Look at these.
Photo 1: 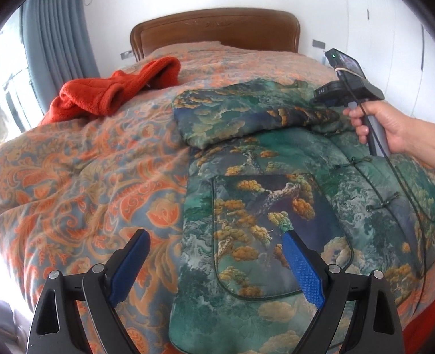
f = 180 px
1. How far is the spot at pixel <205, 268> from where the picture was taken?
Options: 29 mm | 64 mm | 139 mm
139 mm
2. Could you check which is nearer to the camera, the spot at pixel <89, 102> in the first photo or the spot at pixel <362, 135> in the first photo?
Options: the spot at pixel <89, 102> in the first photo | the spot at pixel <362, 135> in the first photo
the spot at pixel <362, 135> in the first photo
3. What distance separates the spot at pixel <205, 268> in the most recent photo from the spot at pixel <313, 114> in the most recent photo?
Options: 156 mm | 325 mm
325 mm
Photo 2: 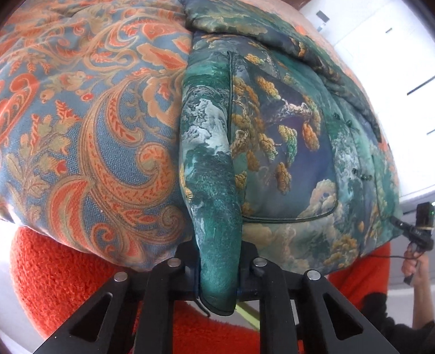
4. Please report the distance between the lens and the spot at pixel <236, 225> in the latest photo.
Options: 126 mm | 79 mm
79 mm
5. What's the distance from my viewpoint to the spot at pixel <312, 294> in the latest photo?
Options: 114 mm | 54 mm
54 mm
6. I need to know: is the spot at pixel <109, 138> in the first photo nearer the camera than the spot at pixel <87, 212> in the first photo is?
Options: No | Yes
No
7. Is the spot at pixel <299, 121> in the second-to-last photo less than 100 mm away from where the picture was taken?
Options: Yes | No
No
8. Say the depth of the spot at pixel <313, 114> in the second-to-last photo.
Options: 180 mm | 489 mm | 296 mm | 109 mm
296 mm
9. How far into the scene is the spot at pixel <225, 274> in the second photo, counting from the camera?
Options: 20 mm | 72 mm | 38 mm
72 mm
